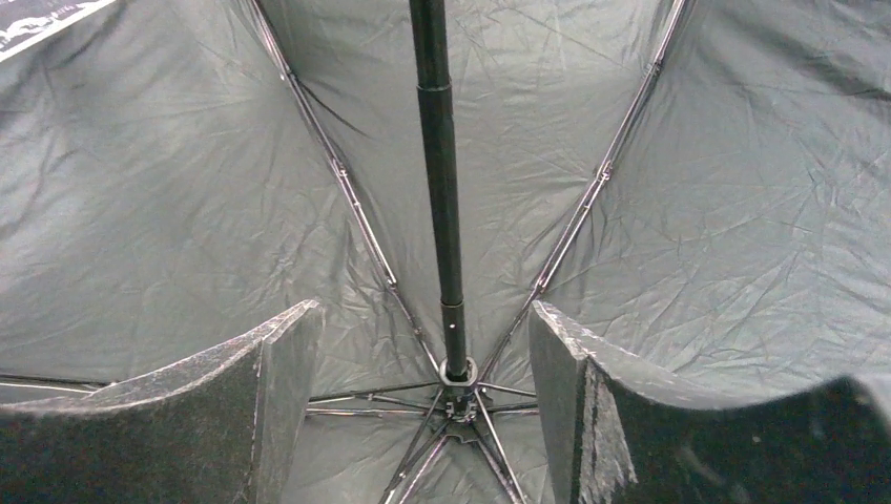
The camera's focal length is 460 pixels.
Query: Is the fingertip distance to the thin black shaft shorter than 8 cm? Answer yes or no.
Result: Yes
